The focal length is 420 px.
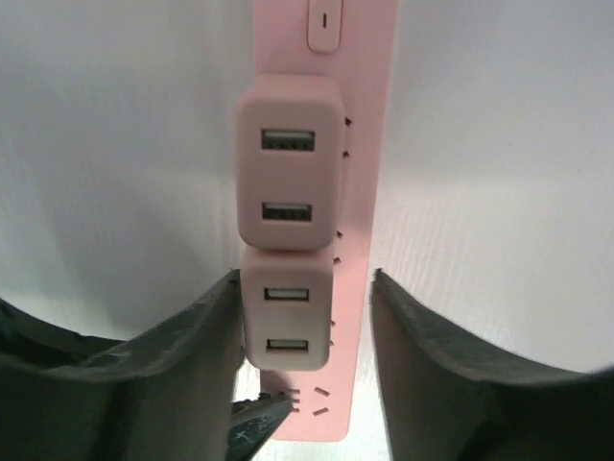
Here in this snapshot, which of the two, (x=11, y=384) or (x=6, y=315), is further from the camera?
(x=6, y=315)

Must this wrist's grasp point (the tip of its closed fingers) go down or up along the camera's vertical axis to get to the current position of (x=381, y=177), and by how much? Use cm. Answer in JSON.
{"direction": "up", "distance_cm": 4.0}

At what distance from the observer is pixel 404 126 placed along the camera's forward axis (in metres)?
0.168

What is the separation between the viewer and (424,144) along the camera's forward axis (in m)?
0.171

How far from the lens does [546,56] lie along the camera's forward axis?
6.13 inches

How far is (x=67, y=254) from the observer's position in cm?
19.6

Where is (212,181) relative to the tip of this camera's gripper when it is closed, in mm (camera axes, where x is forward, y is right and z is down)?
(30, -41, -38)

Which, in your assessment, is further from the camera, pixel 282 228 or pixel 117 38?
pixel 117 38

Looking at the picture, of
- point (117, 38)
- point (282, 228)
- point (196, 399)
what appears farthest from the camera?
point (117, 38)

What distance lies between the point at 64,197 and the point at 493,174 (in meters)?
0.188

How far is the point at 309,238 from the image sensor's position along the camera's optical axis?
0.108m

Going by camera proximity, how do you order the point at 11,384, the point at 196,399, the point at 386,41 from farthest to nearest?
the point at 386,41 > the point at 196,399 > the point at 11,384

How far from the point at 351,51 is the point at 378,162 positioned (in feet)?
0.125

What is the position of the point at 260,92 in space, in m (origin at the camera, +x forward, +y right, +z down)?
(0.095, -0.011, -0.031)

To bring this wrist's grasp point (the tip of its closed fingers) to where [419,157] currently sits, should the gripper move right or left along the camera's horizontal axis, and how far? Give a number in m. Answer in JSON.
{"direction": "right", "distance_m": 0.047}

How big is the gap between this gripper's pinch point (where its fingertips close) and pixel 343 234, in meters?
0.022

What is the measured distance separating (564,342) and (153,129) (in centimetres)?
22.9

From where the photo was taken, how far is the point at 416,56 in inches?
6.15

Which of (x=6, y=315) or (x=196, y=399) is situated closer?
(x=196, y=399)

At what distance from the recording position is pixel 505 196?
0.181 metres

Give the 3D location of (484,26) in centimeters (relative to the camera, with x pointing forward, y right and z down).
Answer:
(15.2, 6.6, -7.6)

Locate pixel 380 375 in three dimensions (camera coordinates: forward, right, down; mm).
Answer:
(124, 22, 43)

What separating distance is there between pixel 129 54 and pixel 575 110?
17.7cm

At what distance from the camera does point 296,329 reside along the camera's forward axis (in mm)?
121

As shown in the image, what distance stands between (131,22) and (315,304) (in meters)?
0.124

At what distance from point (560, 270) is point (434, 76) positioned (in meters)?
0.115

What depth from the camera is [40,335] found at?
144 millimetres
